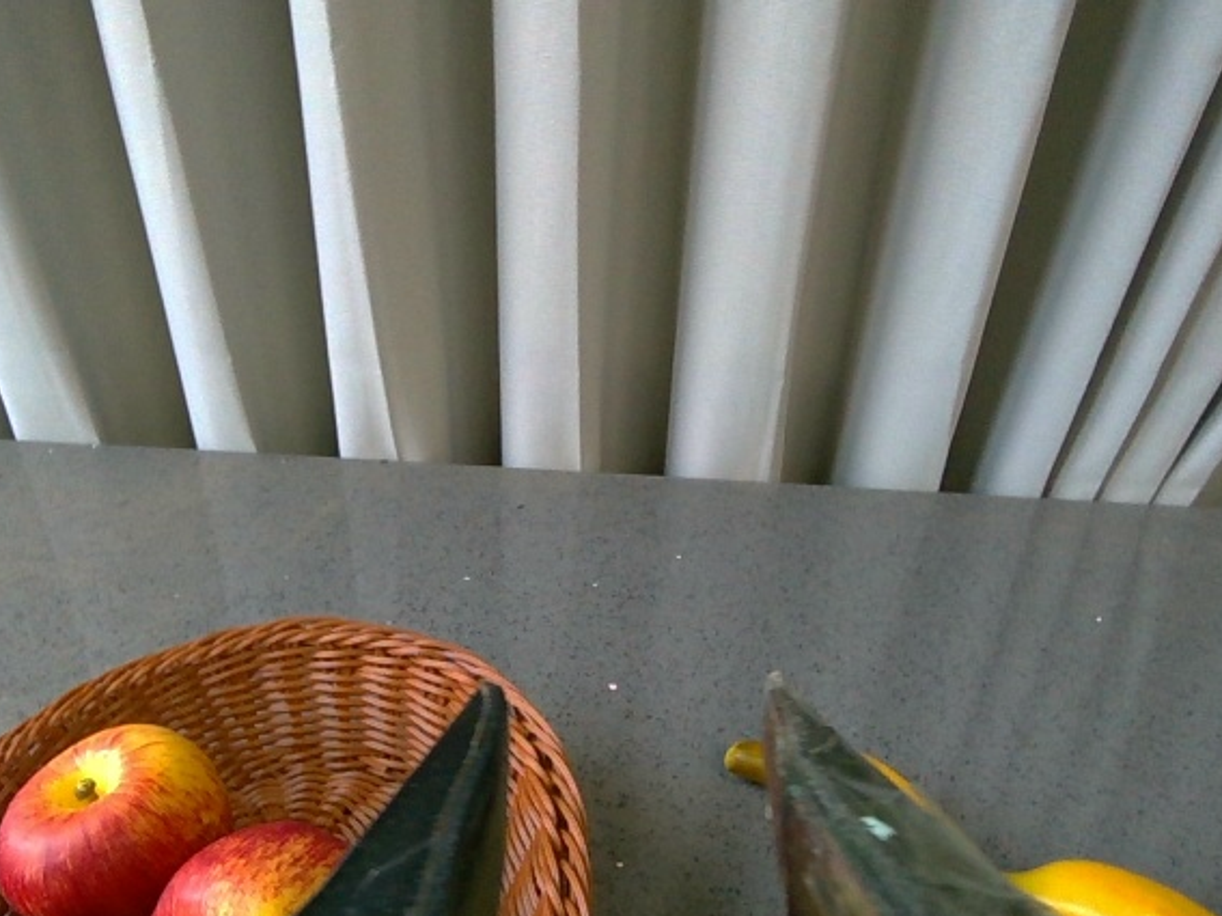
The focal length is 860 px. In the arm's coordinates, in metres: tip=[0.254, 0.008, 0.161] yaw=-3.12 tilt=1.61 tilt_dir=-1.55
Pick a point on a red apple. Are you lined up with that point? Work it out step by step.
Red apple: at (93, 835)
Spot straight below the gripper: below the image
Error right in the image ≈ -0.156 m
Error up in the image ≈ 0.125 m
Image right, in the arm's axes = (cos(yaw), sin(yaw)) = (cos(-3.12), sin(-3.12)) = (-1.000, -0.022)
Image up, in the arm's axes = (-sin(yaw), cos(yaw)) = (0.022, -1.000)
Move = error right × image right + error up × image up = -0.156 × (-1.000, -0.022) + 0.125 × (0.022, -1.000) = (0.159, -0.122) m
Goal = tip + move = (0.254, 0.008) + (0.159, -0.122) = (0.413, -0.114) m
Length of the move = √(0.159² + (-0.122)²) = 0.200 m
Lined up (within 0.02 m)? 0.200 ≥ 0.02, so no
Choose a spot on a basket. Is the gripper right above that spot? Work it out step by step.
Basket: at (315, 712)
Spot straight below the gripper: below the image
Error right in the image ≈ -0.111 m
Error up in the image ≈ 0.233 m
Image right, in the arm's axes = (cos(yaw), sin(yaw)) = (cos(-3.12), sin(-3.12)) = (-1.000, -0.022)
Image up, in the arm's axes = (-sin(yaw), cos(yaw)) = (0.022, -1.000)
Move = error right × image right + error up × image up = -0.111 × (-1.000, -0.022) + 0.233 × (0.022, -1.000) = (0.116, -0.231) m
Goal = tip + move = (0.254, 0.008) + (0.116, -0.231) = (0.370, -0.223) m
Length of the move = √(0.116² + (-0.231)²) = 0.258 m
Lined up (within 0.02 m)? 0.258 ≥ 0.02, so no
